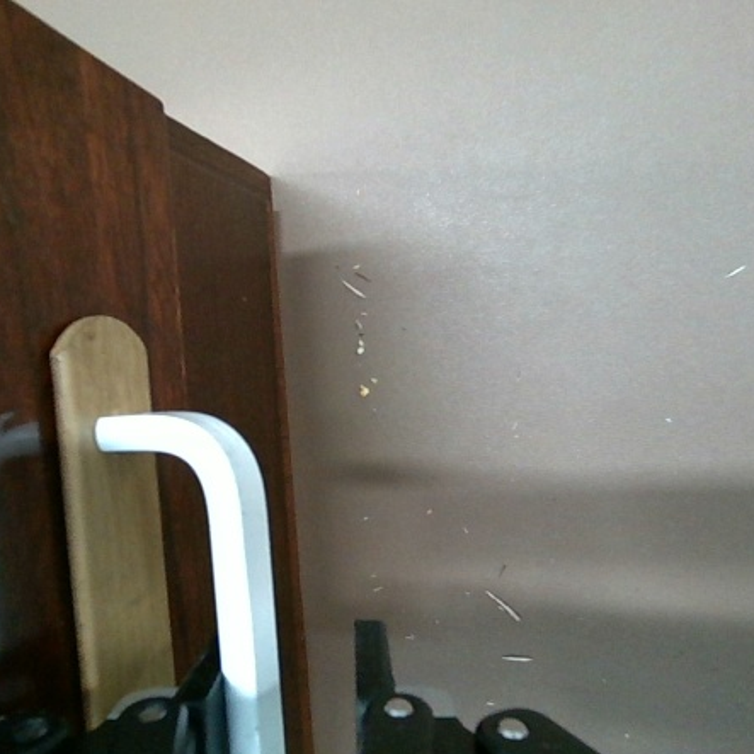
1. What movement along the gripper's own three axes takes its tips to the white bar handle at pixel column 240, row 562?
Left 0.9 cm, up 3.8 cm and back 3.8 cm
